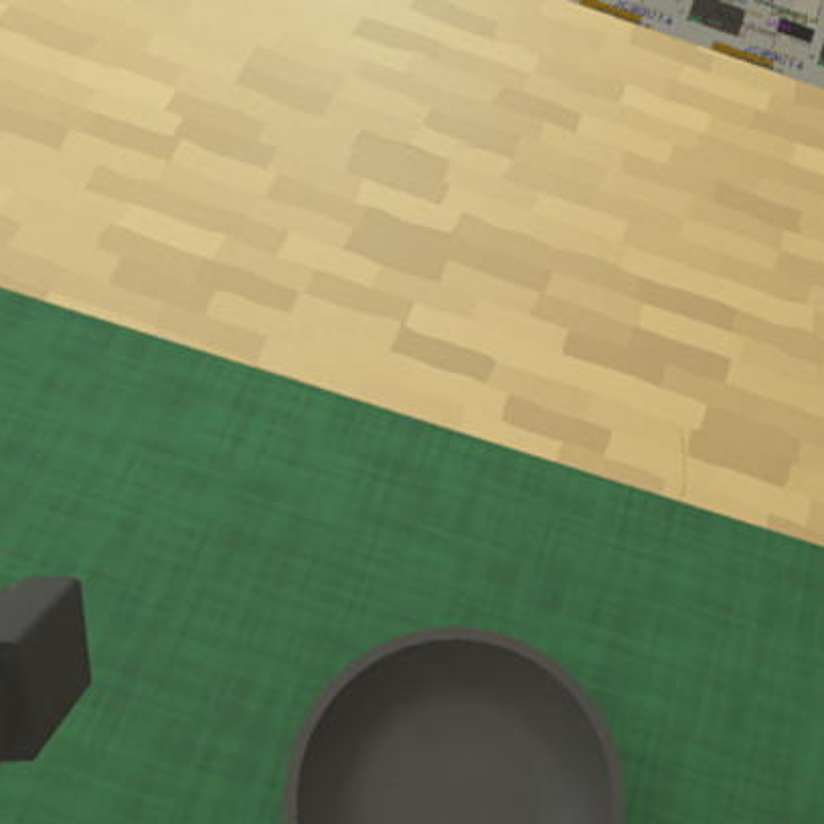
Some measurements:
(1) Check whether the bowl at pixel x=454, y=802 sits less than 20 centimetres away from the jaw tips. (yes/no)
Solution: yes
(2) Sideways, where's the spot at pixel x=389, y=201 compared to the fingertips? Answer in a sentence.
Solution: Taken left-right from the claw, the spot at pixel x=389, y=201 is located 2.2 centimetres left.
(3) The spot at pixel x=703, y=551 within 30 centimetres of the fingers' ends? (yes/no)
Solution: yes
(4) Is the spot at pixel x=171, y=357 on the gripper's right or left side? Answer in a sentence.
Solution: With the gripper as reference, the spot at pixel x=171, y=357 sits to the left.
